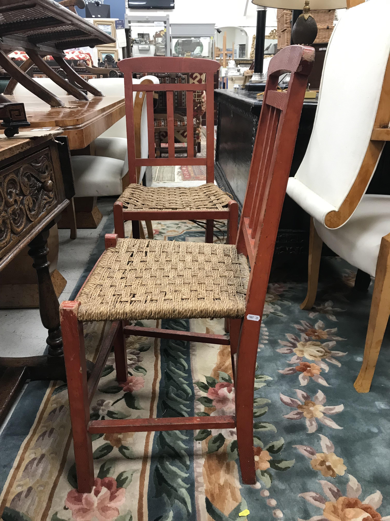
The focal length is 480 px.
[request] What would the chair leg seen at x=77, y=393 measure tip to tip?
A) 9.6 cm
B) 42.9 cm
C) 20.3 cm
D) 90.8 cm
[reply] B
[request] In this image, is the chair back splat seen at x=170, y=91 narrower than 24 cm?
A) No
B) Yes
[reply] A
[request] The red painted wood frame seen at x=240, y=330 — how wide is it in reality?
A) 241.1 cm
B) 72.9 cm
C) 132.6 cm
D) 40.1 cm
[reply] D
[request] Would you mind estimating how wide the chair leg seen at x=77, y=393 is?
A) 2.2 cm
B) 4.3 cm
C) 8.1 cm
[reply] B
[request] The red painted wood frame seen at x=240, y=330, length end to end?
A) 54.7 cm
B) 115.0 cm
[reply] B
